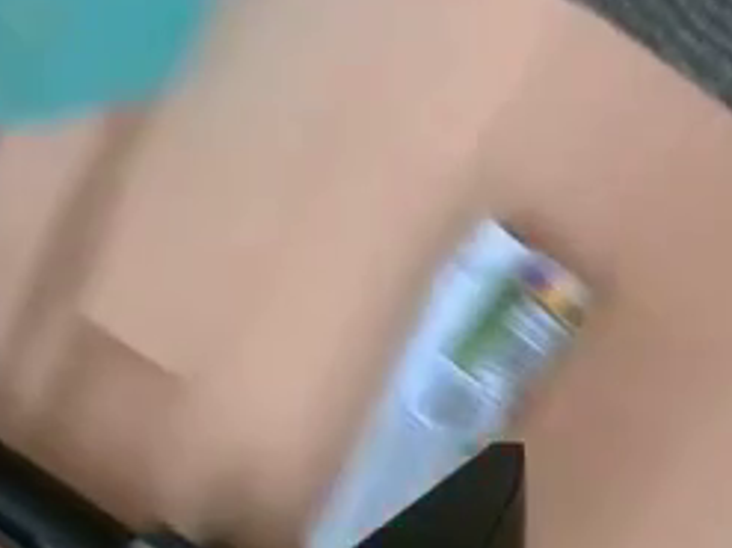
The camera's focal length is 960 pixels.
### What's the distance between the spot at 416,87 and the silvery bar @ 460,362? Tell me briefly.
Roughly 0.079 m in a straight line.

### Compute the depth of the spot at 416,87 in camera coordinates. Answer in a sentence.
It's 0.275 m away.

### Camera-to-silvery bar @ 460,362 range? Tell me briefly.
Roughly 0.259 m from the viewpoint.

### how far away is the spot at 342,395 from the camera in this shot
Tell me briefly.
Close to 0.293 m.

### Distance of the spot at 469,146 from the lens? Tell me briefly.
Roughly 0.272 m from the viewpoint.

### Would the spot at 410,81 be more than 0.2 m from the camera in this shot? Answer yes or no.
Yes.

### Looking at this photo, is the spot at 297,439 or the spot at 623,16 farther from where the picture was taken? Tell me briefly.
The spot at 297,439, by depth.

